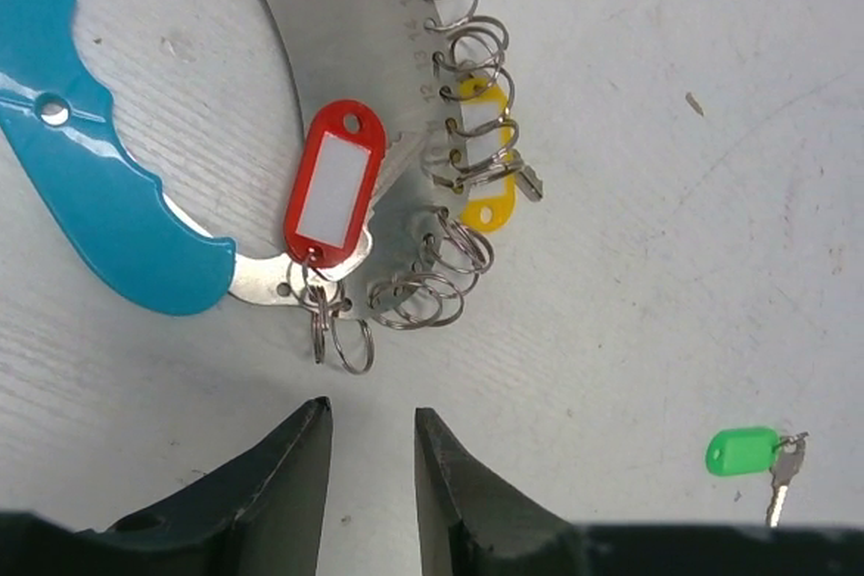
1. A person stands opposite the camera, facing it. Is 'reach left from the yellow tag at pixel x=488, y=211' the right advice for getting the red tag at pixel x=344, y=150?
no
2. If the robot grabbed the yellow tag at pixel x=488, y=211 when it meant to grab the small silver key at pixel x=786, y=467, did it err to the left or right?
left
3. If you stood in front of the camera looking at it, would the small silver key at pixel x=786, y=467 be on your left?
yes
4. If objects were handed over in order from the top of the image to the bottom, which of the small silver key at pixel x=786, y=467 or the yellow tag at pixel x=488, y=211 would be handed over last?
the small silver key
